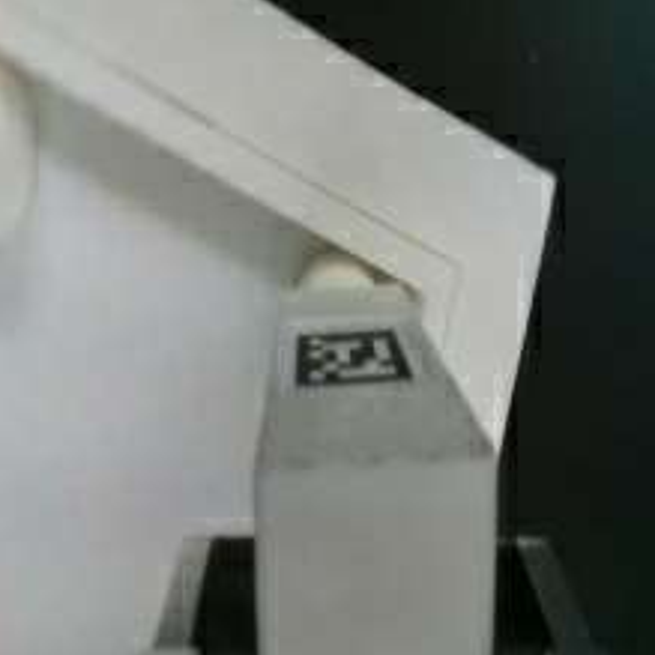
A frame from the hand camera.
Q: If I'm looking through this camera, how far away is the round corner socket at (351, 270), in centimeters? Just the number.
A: 12.9
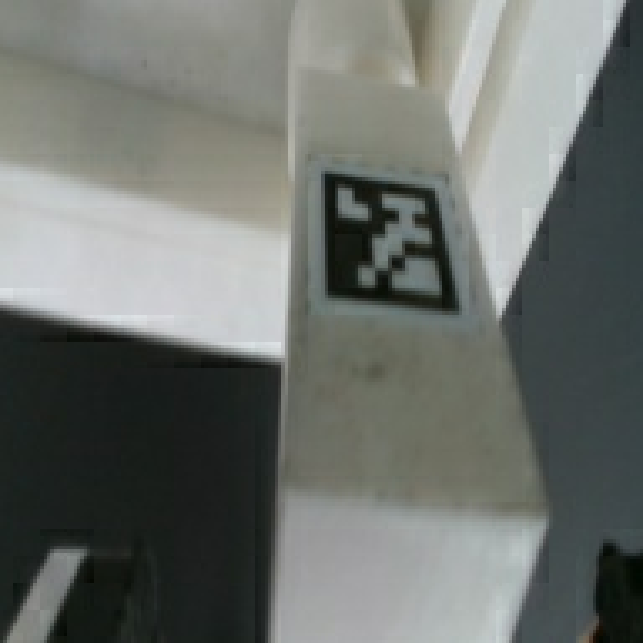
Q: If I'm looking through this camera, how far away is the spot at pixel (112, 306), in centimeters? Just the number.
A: 14.4
